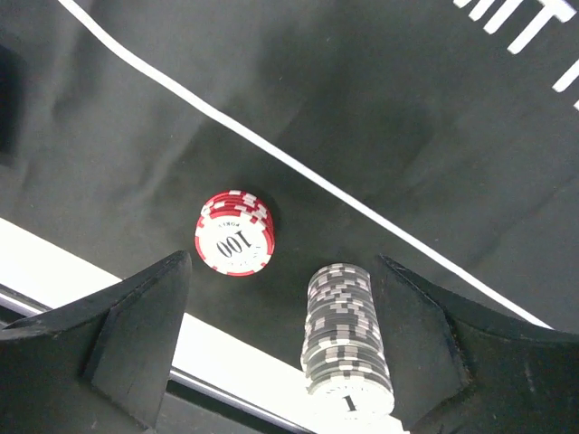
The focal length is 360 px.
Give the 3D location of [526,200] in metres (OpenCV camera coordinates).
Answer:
(0.121, -0.008, 0.178)

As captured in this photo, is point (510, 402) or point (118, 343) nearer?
point (510, 402)

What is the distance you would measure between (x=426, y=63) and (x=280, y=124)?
6.9 cm

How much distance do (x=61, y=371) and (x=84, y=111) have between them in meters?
0.150

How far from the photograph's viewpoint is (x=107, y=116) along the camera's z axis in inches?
6.88

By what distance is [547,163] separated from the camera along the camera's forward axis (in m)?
0.168

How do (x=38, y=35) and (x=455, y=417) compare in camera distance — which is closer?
(x=455, y=417)

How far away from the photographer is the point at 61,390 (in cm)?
6.3

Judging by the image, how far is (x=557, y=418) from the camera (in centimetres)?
5.2

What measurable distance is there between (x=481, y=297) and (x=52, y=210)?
0.847 ft

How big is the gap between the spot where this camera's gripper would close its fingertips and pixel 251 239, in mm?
34

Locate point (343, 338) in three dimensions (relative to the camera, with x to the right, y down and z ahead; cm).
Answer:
(2.6, 5.7, 16.5)

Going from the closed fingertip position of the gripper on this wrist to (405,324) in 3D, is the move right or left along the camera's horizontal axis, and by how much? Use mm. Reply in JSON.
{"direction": "right", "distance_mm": 38}

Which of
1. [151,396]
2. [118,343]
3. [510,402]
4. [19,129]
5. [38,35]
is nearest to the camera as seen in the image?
[510,402]

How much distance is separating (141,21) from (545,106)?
0.180 m

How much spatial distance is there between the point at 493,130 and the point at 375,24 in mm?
73

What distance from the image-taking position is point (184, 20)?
0.495 ft

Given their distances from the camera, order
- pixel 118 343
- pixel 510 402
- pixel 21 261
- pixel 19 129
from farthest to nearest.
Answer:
pixel 21 261 > pixel 19 129 > pixel 118 343 > pixel 510 402

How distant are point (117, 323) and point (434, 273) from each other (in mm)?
175

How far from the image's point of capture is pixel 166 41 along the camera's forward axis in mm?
155

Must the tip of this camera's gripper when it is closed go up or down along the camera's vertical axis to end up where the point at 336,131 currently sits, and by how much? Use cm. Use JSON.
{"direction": "up", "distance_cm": 5.9}

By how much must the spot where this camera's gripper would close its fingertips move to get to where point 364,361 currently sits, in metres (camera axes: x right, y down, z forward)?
(0.037, 0.046, 0.009)

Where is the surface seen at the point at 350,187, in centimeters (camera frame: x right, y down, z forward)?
(3.2, -1.4, 18.3)

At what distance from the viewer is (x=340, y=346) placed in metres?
0.162

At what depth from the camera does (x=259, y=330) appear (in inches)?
9.49

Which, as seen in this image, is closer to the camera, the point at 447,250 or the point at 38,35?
the point at 38,35

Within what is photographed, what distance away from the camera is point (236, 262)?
0.611 ft
